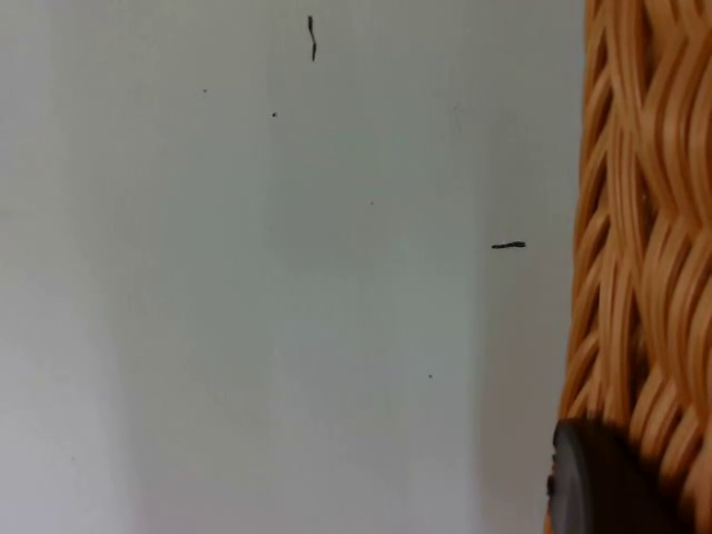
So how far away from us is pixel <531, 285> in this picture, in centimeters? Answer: 26.2 centimeters
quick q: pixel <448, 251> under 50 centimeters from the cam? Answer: yes
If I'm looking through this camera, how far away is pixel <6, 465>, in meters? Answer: 0.210 meters
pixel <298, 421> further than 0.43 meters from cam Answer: no
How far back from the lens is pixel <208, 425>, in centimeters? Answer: 22.8 centimeters
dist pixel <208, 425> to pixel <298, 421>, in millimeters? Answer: 31 millimeters
